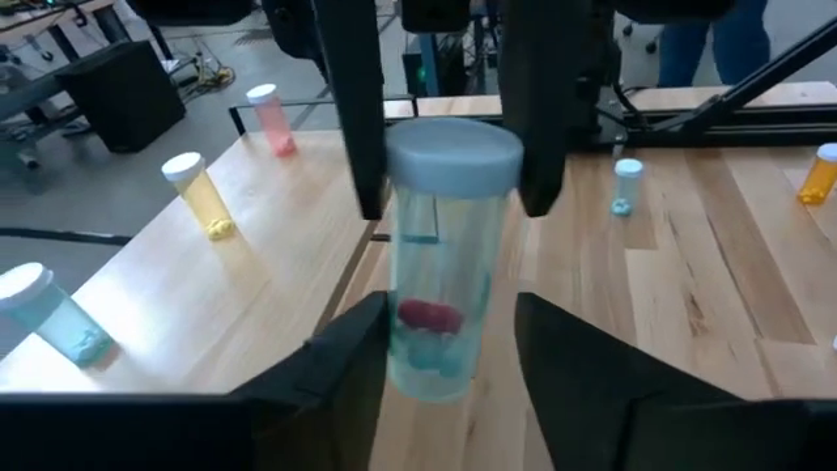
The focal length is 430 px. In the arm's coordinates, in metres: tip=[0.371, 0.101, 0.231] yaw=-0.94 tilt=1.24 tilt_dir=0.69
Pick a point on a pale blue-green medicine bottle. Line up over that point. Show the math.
Pale blue-green medicine bottle: at (444, 263)
Where the gripper would land: (460, 312)
Error right in the image ≈ -0.003 m
Error up in the image ≈ -0.002 m
Image right, in the arm's axes = (cos(yaw), sin(yaw)) = (cos(-0.94), sin(-0.94)) = (0.590, -0.808)
Image up, in the arm's axes = (-sin(yaw), cos(yaw)) = (0.808, 0.590)
Move = error right · image right + error up · image up = -0.003 · (0.590, -0.808) + (-0.002) · (0.808, 0.590) = (-0.003, 0.001) m
Goal = tip + move = (0.371, 0.101) + (-0.003, 0.001) = (0.368, 0.102) m
Distance to move = √((-0.003)² + 0.001²) = 0.003 m
Already lined up (within 0.02 m)? 0.003 < 0.02, so yes
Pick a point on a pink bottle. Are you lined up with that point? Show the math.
Pink bottle: at (268, 119)
Where the gripper would land: (460, 312)
Error right in the image ≈ -0.162 m
Error up in the image ≈ 0.295 m
Image right, in the arm's axes = (cos(yaw), sin(yaw)) = (cos(-0.94), sin(-0.94)) = (0.590, -0.808)
Image up, in the arm's axes = (-sin(yaw), cos(yaw)) = (0.808, 0.590)
Move = error right · image right + error up · image up = -0.162 · (0.590, -0.808) + 0.295 · (0.808, 0.590) = (0.143, 0.305) m
Goal = tip + move = (0.371, 0.101) + (0.143, 0.305) = (0.514, 0.406) m
Distance to move = √(0.143² + 0.305²) = 0.337 m
Lined up (within 0.02 m)? 0.337 ≥ 0.02, so no
